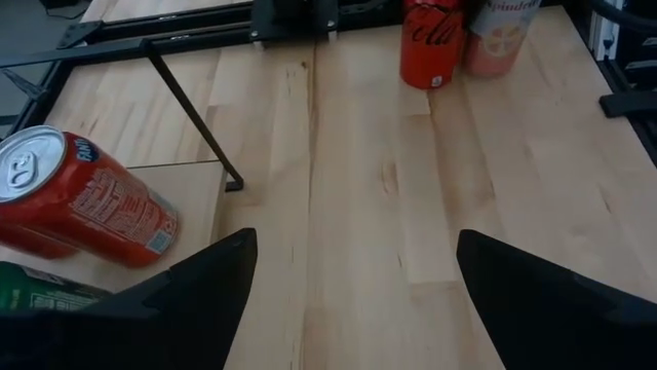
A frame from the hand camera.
1. Should a gripper that must stay clear of the cola can located at (x=433, y=41) avoid moving right from the red can located at (x=87, y=200), as seen by the camera? Format: JSON
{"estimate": "yes"}
2. Moving a pointer leftward across the image, is the red can located at (x=87, y=200) reached after the cola can located at (x=433, y=41)? Format: JSON
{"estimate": "yes"}
3. In normalised coordinates running from -1 at the right edge to +1 at the left edge, is the pale orange-printed can located at (x=501, y=37)'s horizontal coordinate negative or positive? Format: JSON
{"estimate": "negative"}
4. If a printed copy of the photo were rotated by 180 degrees twice, where would the pale orange-printed can located at (x=501, y=37) be, right or left? Format: JSON
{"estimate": "right"}
5. Assuming they are the same real size, which would fill more of this camera's frame, the red can located at (x=87, y=200) or the pale orange-printed can located at (x=501, y=37)? Format: JSON
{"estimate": "the red can"}
6. If objects in the photo were listed from top to bottom, which of the red can located at (x=87, y=200) or the cola can located at (x=433, y=41) would come later? Format: JSON
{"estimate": "the red can"}
